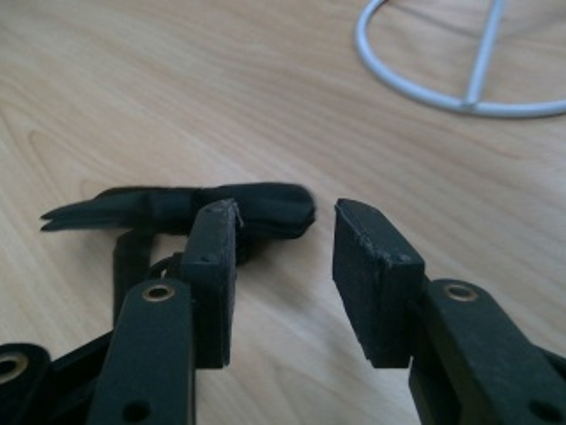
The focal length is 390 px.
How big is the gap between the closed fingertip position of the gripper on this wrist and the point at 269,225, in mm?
22

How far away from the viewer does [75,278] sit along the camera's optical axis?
15.1 cm

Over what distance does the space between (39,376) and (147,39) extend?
0.244 meters

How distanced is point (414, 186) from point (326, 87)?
0.073 meters

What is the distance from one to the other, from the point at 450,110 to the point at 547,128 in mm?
39

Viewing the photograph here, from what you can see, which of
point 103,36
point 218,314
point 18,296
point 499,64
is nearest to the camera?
point 218,314

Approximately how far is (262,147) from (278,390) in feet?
0.345

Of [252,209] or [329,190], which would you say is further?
[329,190]

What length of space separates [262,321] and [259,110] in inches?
4.28

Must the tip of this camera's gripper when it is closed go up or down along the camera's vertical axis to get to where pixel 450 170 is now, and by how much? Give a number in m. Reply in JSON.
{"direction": "up", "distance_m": 0.024}

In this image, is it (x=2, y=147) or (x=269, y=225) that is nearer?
(x=269, y=225)

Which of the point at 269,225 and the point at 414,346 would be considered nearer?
the point at 414,346

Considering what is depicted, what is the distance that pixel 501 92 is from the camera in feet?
0.604

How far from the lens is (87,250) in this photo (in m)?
0.157

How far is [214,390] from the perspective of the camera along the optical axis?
12.3 cm

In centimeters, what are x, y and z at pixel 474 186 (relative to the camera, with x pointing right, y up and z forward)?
(7.6, 1.0, 15.8)

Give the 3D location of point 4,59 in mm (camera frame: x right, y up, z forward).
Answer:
(-194, 107, 253)

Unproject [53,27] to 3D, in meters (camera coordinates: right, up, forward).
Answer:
(-0.170, 0.137, 0.272)

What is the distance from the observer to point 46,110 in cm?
21.4

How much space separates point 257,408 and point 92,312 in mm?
72

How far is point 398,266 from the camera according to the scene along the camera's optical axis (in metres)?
0.073

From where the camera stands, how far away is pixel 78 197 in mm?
174

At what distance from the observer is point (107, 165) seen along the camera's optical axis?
7.26 inches

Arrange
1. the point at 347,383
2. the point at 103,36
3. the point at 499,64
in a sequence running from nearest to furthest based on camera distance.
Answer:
the point at 347,383 < the point at 499,64 < the point at 103,36

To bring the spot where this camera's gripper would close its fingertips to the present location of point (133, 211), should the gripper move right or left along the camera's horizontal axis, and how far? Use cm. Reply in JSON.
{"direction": "left", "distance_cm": 5.6}

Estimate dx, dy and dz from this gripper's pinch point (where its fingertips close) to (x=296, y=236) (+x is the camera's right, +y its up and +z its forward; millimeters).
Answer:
(4, -2, 30)

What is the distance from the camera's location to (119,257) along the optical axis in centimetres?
14.5
